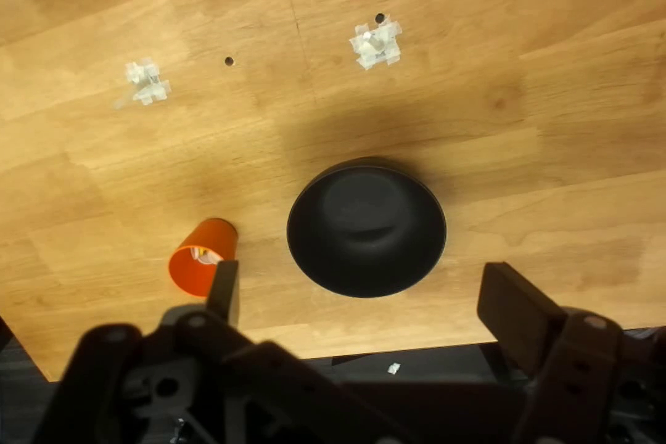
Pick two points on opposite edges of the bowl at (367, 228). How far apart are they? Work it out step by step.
True size ≈ 17.1 cm
Opposite edges: (303, 190), (430, 271)
Size in pixels = √((430 - 303)² + (271 - 190)²) = 151 px
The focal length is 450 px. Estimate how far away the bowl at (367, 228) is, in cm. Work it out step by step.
Depth = focal length × true size / size in pixels = 450 × 17.1 / 151 = 51.0 cm
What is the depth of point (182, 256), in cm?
57.0
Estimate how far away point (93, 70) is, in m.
0.52
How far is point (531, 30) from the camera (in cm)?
42.8
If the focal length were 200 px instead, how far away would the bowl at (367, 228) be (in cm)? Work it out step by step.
Depth = focal length × true size / size in pixels = 200 × 17.1 / 151 = 22.6 cm
